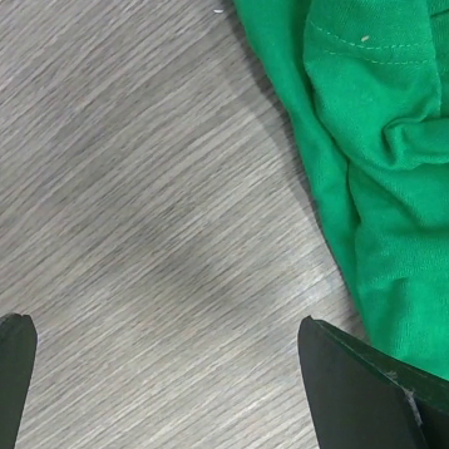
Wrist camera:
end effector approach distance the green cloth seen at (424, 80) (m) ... 0.06
